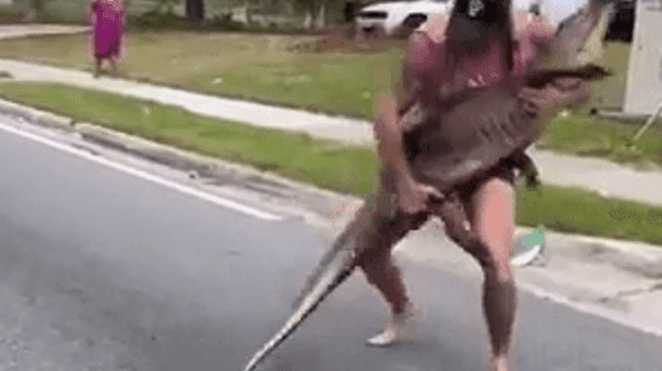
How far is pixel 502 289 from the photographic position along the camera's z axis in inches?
174

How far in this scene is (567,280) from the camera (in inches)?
261

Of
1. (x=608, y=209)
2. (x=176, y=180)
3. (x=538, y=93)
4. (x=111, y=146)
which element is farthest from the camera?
(x=111, y=146)

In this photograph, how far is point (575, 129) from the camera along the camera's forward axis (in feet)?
41.9

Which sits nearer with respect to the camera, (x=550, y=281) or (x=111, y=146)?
(x=550, y=281)

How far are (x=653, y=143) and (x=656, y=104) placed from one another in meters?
1.60

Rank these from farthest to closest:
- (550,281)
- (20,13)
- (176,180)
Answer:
1. (20,13)
2. (176,180)
3. (550,281)

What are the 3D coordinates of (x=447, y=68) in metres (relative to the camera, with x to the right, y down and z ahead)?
(0.47, -0.48, 4.36)

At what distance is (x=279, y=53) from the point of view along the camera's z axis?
24.0 metres

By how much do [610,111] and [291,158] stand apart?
5496 millimetres

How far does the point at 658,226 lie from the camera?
7.83 metres

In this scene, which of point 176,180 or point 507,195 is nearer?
point 507,195

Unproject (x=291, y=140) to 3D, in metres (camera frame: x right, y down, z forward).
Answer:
(-0.44, -0.50, 12.00)

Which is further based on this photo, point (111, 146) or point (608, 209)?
point (111, 146)

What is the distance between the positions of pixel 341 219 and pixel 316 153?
292cm

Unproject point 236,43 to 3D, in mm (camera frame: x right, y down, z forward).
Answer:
(-2400, -3623, 27308)

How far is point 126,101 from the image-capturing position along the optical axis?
51.7ft

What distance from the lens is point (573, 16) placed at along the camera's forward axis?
4.52 m

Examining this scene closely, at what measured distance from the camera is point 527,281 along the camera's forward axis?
21.7 feet

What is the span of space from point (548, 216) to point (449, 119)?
391 cm

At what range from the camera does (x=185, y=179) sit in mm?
10096

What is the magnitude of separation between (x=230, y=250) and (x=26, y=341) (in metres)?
2.20

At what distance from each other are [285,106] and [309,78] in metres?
3.17
